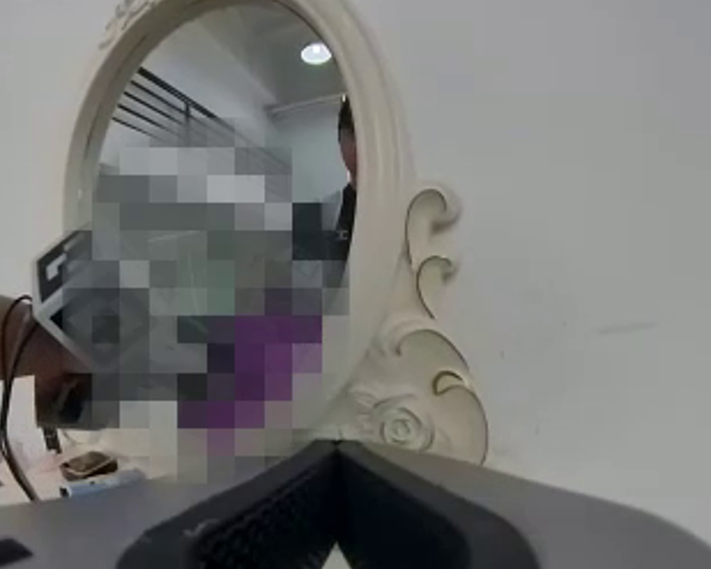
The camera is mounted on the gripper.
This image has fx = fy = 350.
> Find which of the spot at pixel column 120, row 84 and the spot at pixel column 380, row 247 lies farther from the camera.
spot at pixel column 120, row 84
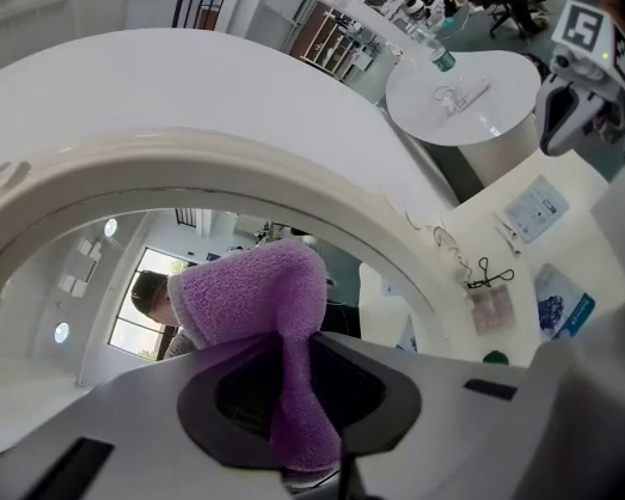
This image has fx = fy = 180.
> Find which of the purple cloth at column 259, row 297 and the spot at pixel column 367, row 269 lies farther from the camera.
spot at pixel column 367, row 269
